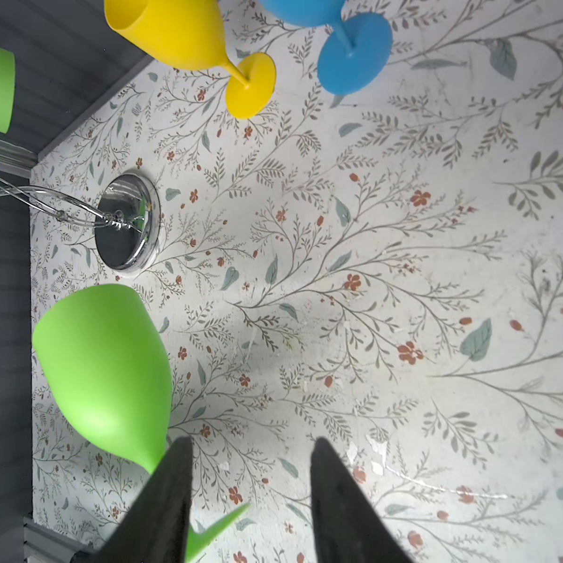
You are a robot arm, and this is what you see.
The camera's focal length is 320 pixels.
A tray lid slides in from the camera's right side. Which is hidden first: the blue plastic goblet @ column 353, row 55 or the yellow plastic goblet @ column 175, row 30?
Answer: The blue plastic goblet
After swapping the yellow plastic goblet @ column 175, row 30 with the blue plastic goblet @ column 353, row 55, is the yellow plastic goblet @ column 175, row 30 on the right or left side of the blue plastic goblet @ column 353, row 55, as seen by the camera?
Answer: Right
